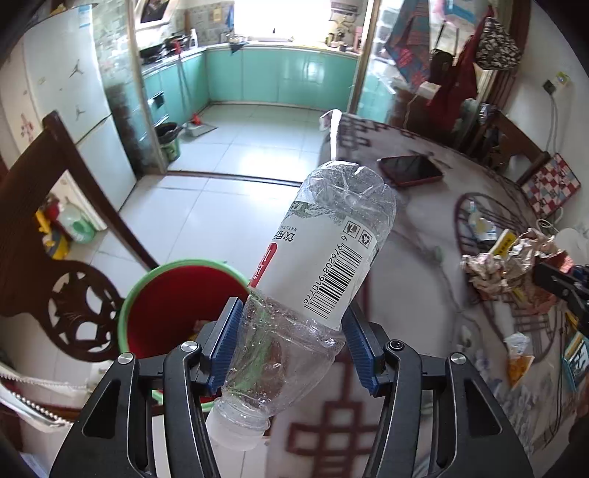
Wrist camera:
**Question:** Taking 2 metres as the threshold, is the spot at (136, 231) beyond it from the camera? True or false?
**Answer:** false

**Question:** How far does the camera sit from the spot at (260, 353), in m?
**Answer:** 0.10 metres, roughly.

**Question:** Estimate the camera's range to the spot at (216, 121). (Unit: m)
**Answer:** 1.97 metres or so.

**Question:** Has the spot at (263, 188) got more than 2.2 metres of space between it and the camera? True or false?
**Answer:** false

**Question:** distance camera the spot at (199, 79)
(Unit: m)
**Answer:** The spot at (199, 79) sits about 1.81 metres away.

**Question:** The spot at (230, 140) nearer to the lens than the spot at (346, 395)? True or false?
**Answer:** false

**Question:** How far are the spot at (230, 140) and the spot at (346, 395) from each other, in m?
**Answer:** About 1.95 metres.

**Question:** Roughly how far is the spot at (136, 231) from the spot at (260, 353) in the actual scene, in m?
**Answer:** Around 1.43 metres.

